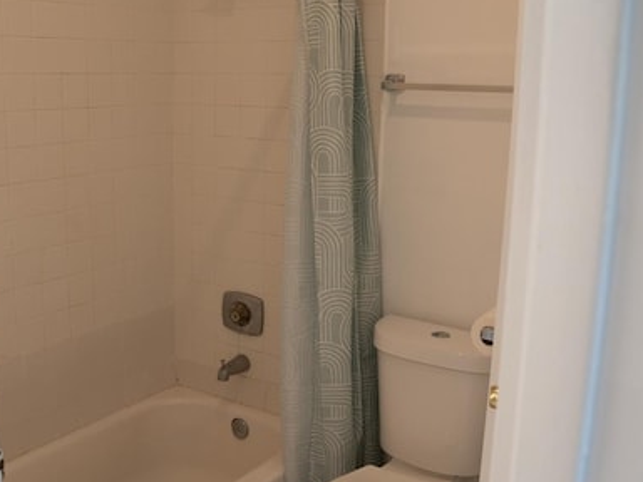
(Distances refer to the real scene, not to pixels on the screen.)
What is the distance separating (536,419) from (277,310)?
1.99m

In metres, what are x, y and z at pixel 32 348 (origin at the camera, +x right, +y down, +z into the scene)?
(-0.88, 0.33, 2.33)

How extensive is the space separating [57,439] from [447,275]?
1.32 metres

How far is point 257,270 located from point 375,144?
2.06ft

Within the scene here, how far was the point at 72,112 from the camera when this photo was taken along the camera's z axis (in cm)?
234

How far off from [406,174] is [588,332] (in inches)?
65.8

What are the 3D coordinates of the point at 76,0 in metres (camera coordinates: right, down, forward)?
(-0.72, -0.71, 2.30)

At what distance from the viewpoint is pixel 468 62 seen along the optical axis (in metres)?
2.13

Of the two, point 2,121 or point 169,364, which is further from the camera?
point 169,364

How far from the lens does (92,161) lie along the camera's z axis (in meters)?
2.43

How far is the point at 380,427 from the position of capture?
7.56 feet

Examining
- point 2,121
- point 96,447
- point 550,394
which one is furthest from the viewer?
point 96,447

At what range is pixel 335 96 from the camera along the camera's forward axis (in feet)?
6.89

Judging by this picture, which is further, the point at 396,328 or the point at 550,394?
the point at 396,328

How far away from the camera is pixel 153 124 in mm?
2620

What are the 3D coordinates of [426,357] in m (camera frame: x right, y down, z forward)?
(0.27, 0.31, 2.10)

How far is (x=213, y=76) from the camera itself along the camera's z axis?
2.58 metres

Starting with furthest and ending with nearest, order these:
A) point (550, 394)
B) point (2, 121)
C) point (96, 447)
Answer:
point (96, 447)
point (2, 121)
point (550, 394)

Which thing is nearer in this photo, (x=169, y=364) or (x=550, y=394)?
(x=550, y=394)

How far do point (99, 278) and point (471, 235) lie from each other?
118cm

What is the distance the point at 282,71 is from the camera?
2453mm

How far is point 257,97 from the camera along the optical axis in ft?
8.23

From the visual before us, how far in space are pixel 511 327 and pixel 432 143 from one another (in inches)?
62.3
